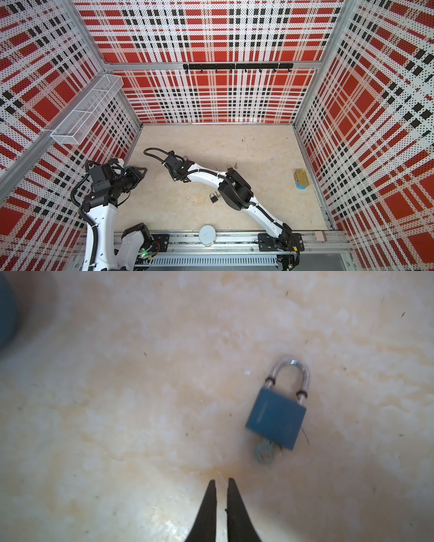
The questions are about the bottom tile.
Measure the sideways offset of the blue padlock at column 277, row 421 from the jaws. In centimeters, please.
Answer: Probably 5.2 centimeters right.
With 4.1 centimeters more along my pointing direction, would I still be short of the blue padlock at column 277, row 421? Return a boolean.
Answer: True
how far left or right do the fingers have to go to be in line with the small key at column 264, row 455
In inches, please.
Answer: About 1.7 inches right.
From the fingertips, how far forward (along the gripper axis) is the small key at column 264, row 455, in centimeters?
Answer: 4.3 centimeters in the pointing direction.
